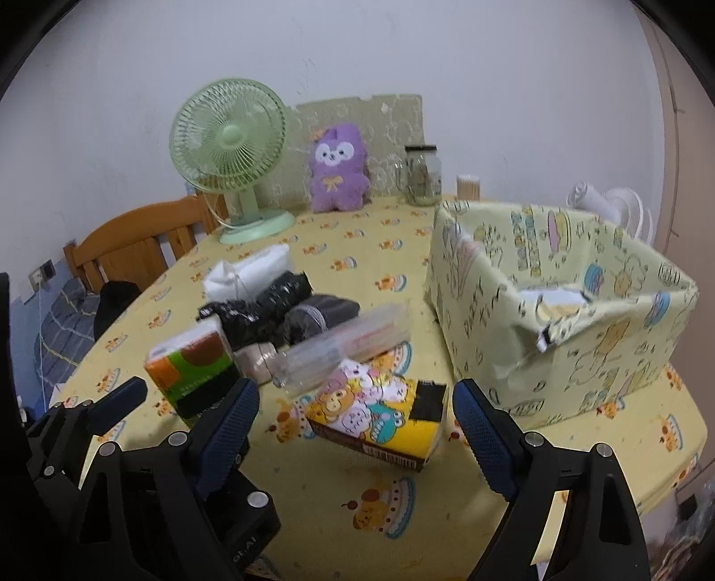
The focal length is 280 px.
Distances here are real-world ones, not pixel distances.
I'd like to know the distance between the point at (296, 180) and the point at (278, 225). 8.3 in.
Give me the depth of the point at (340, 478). 5.3 in.
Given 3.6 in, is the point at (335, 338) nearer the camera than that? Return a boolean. False
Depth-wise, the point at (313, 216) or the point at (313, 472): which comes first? The point at (313, 472).
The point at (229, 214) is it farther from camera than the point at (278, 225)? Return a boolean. True
